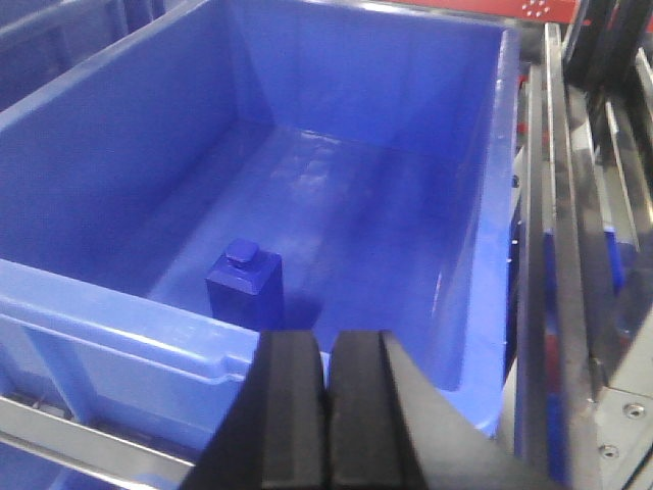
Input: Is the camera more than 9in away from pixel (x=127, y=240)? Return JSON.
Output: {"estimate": true}
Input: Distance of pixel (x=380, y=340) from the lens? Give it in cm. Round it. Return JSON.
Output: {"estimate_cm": 10}
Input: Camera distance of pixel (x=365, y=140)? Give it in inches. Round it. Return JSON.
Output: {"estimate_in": 25}
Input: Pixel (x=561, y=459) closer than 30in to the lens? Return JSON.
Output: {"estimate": true}
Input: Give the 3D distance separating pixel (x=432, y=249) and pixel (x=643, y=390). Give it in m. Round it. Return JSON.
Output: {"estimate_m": 0.22}
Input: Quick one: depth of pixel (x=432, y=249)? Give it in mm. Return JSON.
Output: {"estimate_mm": 512}
